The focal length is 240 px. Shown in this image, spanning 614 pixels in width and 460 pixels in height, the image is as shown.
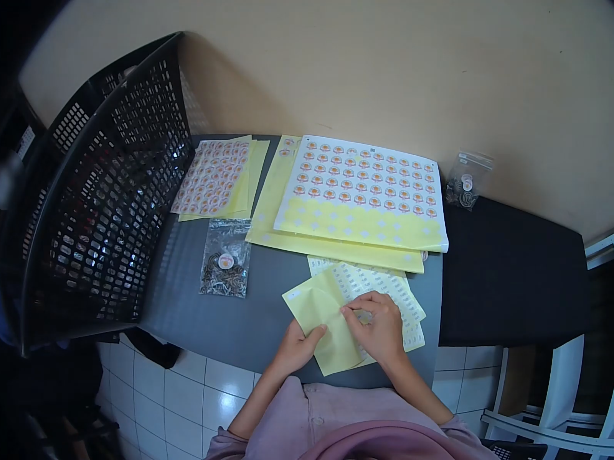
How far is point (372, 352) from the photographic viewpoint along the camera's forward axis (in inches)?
11.13

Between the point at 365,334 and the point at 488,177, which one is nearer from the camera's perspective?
the point at 365,334

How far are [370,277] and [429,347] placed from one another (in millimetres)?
171

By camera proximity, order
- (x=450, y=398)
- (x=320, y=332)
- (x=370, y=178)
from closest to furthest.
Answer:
(x=320, y=332), (x=370, y=178), (x=450, y=398)

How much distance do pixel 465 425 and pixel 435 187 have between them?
0.477 metres

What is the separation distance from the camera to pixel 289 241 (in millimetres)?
426

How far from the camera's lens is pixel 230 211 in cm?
46.3

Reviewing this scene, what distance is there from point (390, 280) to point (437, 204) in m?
0.196

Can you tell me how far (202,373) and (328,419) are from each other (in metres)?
1.285

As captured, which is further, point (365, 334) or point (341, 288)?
point (341, 288)

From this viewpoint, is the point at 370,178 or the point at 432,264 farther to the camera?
the point at 370,178

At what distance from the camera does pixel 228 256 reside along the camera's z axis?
418 millimetres

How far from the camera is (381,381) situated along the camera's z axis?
0.315m

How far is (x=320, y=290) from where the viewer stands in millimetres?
347

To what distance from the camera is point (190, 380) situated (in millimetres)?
1110

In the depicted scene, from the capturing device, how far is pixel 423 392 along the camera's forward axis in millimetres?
253

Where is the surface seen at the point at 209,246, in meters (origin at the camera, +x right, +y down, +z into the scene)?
(-0.190, 0.029, 0.433)

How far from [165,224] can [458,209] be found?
0.702 metres

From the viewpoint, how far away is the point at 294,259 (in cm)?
41.9

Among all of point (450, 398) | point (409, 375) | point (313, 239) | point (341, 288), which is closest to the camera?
point (409, 375)

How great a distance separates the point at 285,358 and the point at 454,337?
19.69 inches

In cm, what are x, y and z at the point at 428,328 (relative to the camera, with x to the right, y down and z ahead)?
(21.0, 17.4, 35.1)

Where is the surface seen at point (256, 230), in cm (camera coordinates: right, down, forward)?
(-9.5, 0.1, 43.9)
